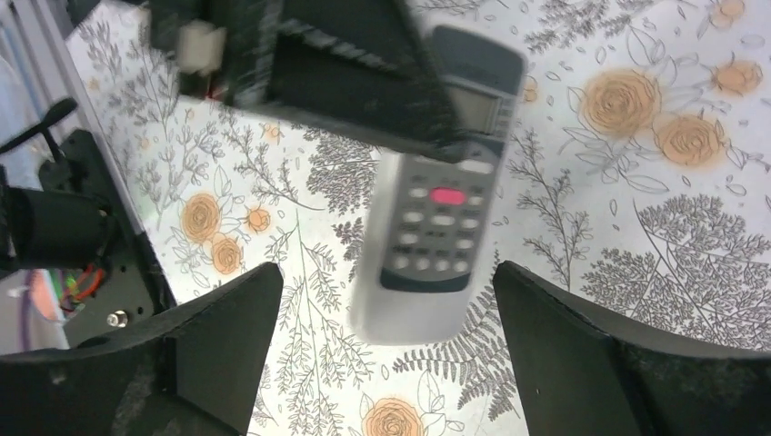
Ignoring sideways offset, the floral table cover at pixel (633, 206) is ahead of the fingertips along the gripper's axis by 62mm.
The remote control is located 34mm from the end effector's fingertips.
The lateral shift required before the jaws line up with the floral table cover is 134mm to the right.
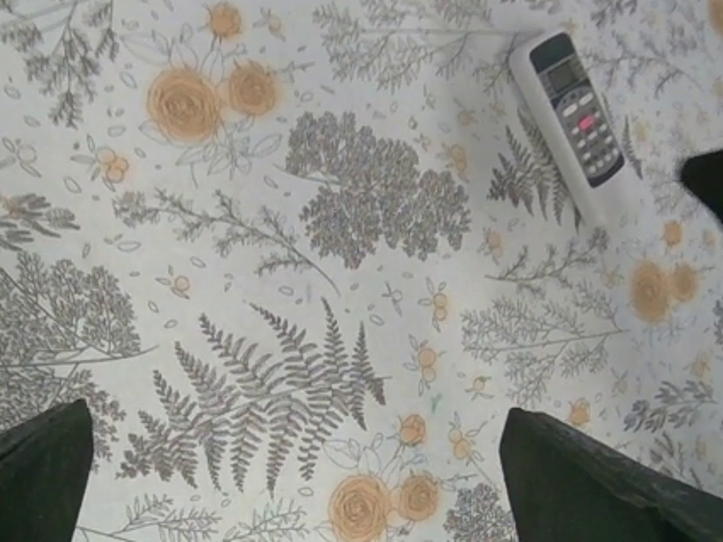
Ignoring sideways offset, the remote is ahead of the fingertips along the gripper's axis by 354mm.
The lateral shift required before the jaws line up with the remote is 172mm to the right.
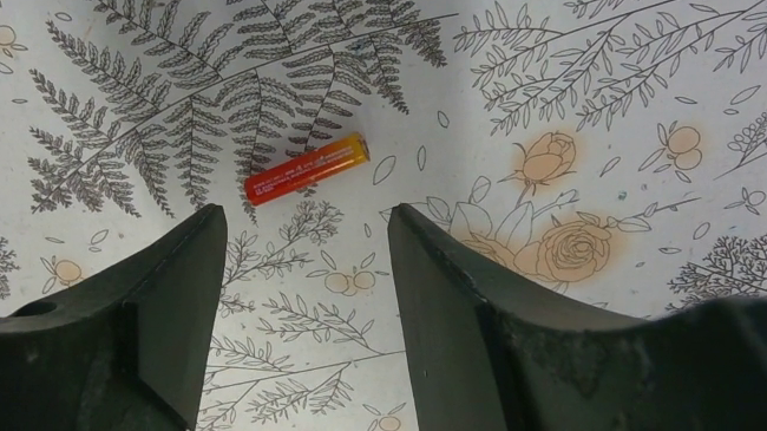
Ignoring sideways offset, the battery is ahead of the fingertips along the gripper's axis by 25mm.
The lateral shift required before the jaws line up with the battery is 12mm to the right.
